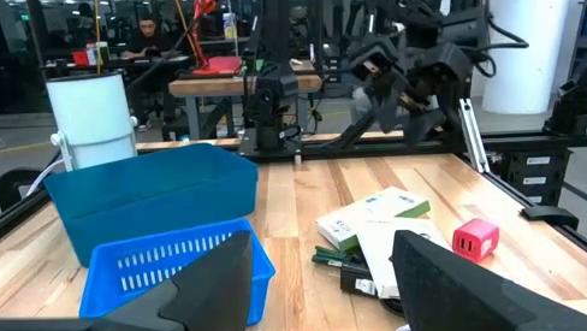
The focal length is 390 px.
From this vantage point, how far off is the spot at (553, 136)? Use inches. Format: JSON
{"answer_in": 30.9}
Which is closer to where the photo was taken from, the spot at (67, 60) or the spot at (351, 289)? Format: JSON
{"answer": "spot at (351, 289)"}
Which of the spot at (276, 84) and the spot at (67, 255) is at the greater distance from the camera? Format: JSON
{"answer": "spot at (276, 84)"}
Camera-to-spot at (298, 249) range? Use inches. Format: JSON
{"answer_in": 18.3}
